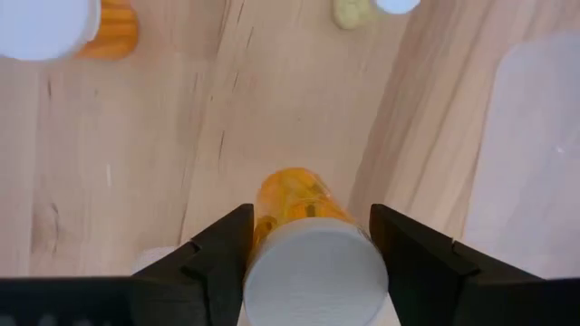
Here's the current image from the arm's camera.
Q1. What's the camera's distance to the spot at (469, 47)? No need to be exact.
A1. 0.20 meters

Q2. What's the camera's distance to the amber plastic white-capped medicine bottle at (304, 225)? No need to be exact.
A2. 0.08 meters

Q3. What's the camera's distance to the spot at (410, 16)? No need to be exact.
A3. 0.19 meters

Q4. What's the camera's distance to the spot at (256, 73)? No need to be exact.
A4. 0.18 meters

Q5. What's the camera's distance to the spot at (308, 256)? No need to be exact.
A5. 0.08 meters

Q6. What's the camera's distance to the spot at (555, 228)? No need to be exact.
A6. 0.26 meters

